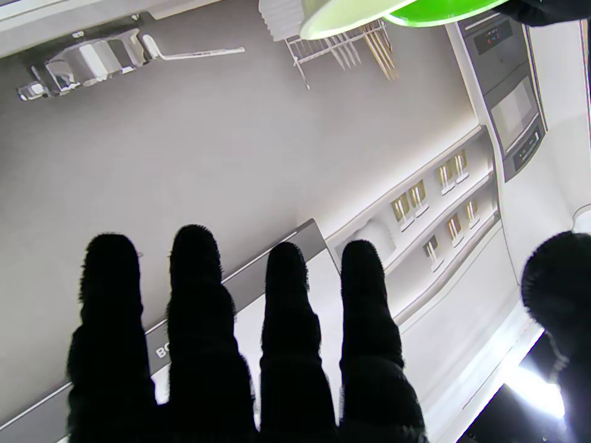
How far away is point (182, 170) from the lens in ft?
1.377

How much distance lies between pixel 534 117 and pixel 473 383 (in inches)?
25.83

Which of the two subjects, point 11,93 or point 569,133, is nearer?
point 11,93

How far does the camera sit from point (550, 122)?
915 mm

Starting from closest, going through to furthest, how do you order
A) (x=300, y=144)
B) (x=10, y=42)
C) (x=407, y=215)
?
(x=10, y=42) < (x=300, y=144) < (x=407, y=215)

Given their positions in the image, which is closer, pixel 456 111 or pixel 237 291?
pixel 237 291

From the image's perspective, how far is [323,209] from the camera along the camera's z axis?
52.9cm

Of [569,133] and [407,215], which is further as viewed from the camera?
[569,133]

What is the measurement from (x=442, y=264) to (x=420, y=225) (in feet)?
0.417

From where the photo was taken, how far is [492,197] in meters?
0.808

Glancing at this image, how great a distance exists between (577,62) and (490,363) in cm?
80.2

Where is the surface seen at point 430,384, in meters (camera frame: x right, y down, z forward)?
(0.290, 0.354, 0.757)

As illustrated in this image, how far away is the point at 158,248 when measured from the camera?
41.2 centimetres

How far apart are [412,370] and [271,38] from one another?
26.75 inches

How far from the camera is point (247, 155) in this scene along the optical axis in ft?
1.507

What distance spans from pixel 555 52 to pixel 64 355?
3.946 ft

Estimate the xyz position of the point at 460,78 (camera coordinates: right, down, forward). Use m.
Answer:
(0.317, -0.278, 0.674)

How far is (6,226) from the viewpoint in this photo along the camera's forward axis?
1.108 feet

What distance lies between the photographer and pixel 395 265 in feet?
2.130

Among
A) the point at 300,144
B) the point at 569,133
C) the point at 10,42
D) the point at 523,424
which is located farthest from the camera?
the point at 523,424

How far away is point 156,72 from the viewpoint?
15.68 inches

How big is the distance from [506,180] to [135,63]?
2.676 feet

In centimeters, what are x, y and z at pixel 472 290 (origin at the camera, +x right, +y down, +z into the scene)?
(40.9, 16.1, 81.7)
